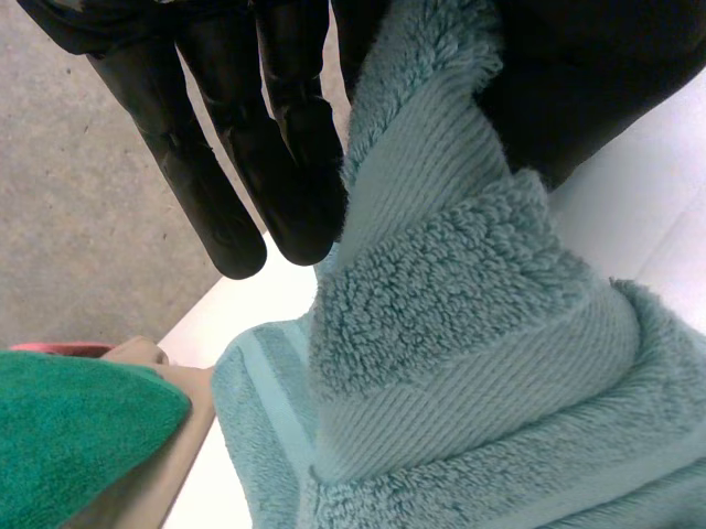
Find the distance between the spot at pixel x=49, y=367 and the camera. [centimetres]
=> 34.7 centimetres
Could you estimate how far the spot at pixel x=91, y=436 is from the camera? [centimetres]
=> 27.9 centimetres
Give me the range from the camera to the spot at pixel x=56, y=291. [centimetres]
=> 56.4 centimetres
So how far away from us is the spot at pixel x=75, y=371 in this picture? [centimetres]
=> 34.1 centimetres
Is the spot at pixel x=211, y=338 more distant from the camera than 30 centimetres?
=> yes
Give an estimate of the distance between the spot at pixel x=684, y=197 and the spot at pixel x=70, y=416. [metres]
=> 0.394 metres
